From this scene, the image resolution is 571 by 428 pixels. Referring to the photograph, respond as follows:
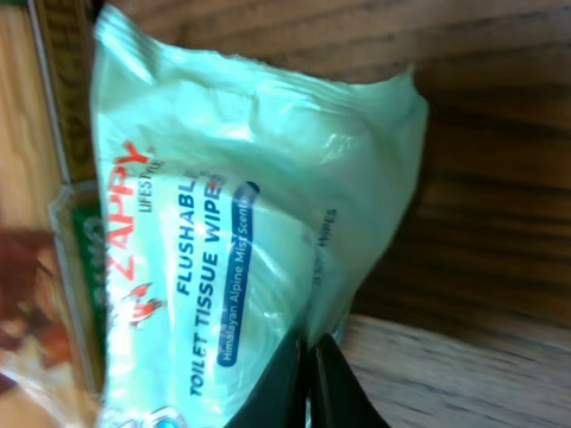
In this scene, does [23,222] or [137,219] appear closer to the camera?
[137,219]

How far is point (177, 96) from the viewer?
91 mm

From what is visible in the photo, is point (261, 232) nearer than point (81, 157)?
Yes

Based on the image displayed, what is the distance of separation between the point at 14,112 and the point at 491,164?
0.400 feet

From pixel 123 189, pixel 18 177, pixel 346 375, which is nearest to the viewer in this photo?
pixel 346 375

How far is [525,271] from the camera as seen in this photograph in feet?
0.273

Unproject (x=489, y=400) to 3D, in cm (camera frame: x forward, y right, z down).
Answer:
(9.5, 5.2, 4.7)

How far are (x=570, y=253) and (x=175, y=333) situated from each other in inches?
3.58

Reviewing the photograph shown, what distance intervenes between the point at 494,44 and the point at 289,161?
4.8cm

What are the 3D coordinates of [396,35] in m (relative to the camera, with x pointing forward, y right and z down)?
(0.084, 0.025, -0.040)

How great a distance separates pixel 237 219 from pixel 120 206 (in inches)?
1.23

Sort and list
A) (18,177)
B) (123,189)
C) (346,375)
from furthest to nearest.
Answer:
(18,177), (123,189), (346,375)

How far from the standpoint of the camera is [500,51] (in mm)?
76

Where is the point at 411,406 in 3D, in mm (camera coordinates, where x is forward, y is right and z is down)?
(106, 35, 54)

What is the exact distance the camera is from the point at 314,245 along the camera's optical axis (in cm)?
7.7

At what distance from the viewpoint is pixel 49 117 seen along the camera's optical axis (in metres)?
0.113

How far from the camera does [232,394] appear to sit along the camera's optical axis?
93 millimetres

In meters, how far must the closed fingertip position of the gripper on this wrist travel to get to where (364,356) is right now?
0.024

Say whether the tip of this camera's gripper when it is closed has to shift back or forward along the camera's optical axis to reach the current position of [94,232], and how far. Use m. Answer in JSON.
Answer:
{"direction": "forward", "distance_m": 0.034}

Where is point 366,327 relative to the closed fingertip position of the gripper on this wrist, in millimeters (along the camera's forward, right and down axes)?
(12, 17, -3)

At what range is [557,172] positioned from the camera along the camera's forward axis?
0.249 ft

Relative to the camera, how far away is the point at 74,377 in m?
0.132

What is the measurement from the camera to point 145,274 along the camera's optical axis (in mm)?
94

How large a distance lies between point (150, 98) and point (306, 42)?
0.132 feet

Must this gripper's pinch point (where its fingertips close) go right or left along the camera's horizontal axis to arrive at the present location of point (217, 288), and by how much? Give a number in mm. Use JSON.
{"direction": "left", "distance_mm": 20}

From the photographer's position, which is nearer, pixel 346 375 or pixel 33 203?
pixel 346 375
